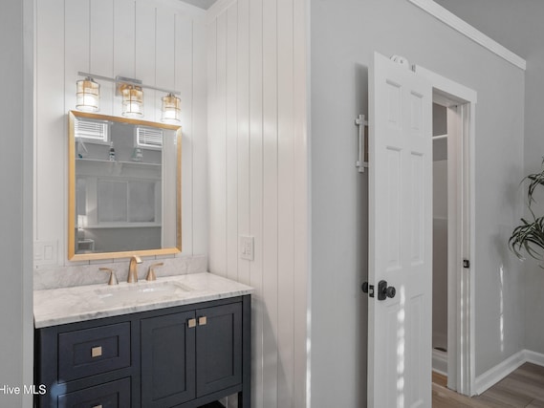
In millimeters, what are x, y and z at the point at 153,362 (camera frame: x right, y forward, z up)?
(-525, 1621, -702)

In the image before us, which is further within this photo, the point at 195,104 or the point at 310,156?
the point at 195,104

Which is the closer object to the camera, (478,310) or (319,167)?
(319,167)

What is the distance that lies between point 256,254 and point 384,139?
87cm

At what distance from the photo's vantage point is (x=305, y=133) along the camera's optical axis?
1.64m

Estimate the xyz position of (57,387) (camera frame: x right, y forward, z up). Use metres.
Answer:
(-0.82, 1.40, -0.70)

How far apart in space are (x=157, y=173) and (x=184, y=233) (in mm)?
415

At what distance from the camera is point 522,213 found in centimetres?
323

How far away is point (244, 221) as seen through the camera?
2074mm

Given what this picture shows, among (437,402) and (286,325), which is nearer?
(286,325)

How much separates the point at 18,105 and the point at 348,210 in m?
1.40

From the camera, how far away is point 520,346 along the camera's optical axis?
3.22 metres

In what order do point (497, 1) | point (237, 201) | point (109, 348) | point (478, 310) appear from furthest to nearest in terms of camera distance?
point (497, 1) > point (478, 310) > point (237, 201) > point (109, 348)

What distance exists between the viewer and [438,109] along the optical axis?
3419 millimetres

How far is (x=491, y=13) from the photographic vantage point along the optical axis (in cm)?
346

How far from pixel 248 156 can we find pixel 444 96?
1.45 metres

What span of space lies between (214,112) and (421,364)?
1.92 meters

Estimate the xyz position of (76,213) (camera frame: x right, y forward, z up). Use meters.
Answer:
(-1.07, 1.99, -0.05)

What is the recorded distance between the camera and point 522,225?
3.07 m

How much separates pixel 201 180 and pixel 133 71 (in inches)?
30.2

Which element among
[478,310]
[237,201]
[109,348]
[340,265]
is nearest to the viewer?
[109,348]

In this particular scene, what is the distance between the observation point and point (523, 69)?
3241mm

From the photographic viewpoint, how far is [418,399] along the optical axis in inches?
80.5
